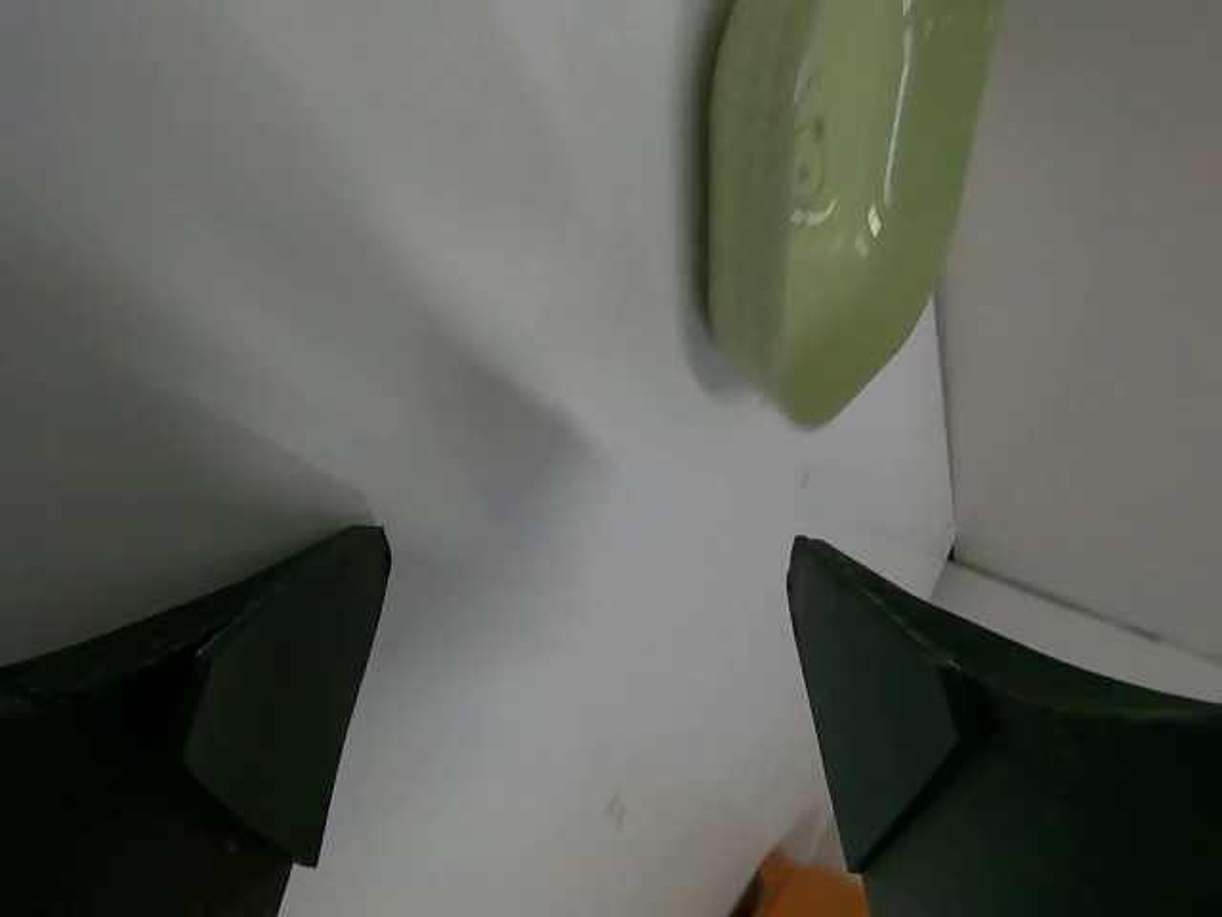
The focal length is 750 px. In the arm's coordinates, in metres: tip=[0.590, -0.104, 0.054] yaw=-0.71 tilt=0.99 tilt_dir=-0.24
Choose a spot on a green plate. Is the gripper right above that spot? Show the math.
Green plate: at (846, 100)
Going straight down, the gripper lands at: (467, 499)
Error right in the image ≈ 0.162 m
Error up in the image ≈ 0.076 m
Image right, in the arm's axes = (cos(yaw), sin(yaw)) = (cos(-0.71), sin(-0.71)) = (0.758, -0.652)
Image up, in the arm's axes = (-sin(yaw), cos(yaw)) = (0.652, 0.758)
Move = error right · image right + error up · image up = 0.162 · (0.758, -0.652) + 0.076 · (0.652, 0.758) = (0.172, -0.048) m
New position = tip + move = (0.590, -0.104) + (0.172, -0.048) = (0.762, -0.152) m
Length of the move = √(0.172² + (-0.048)²) = 0.179 m
Lined up (within 0.02 m)? 0.179 ≥ 0.02, so no
